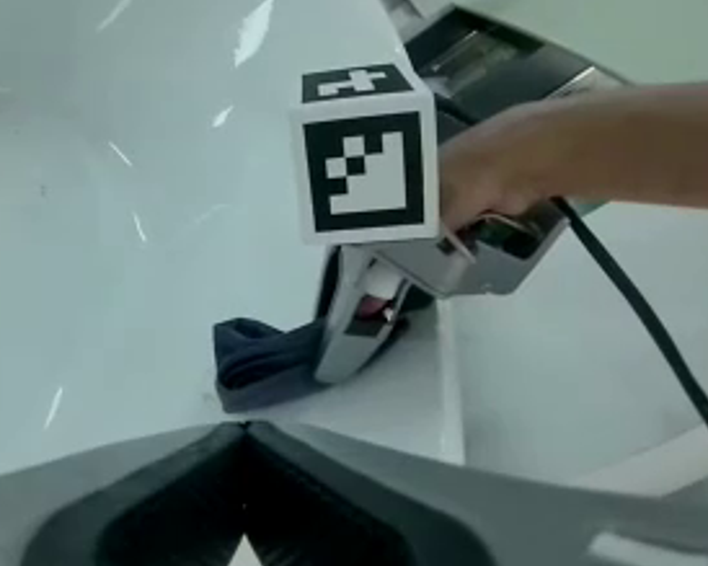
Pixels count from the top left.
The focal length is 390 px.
1. At what distance from the camera does pixel (x=448, y=34) appear? Reply in plain English.
Looking through the camera, pixel (x=448, y=34) is about 149.1 cm away.
2. If I'm looking through this camera, how far away is pixel (x=40, y=166)? Reply in plain English.
The range from the camera to pixel (x=40, y=166) is 45.1 cm.
3. How far from the camera would you say pixel (x=130, y=277) is? Reply in plain English.
Pixel (x=130, y=277) has a depth from the camera of 51.0 cm.
4. What depth would a depth sensor at the camera report for pixel (x=148, y=73)? Reply in plain English.
The z-distance from the camera to pixel (x=148, y=73) is 54.3 cm.
5. How long would a straight line from pixel (x=40, y=166) to pixel (x=505, y=259) be? Reply in plain English.
The real-world distance between pixel (x=40, y=166) and pixel (x=505, y=259) is approximately 61.9 cm.
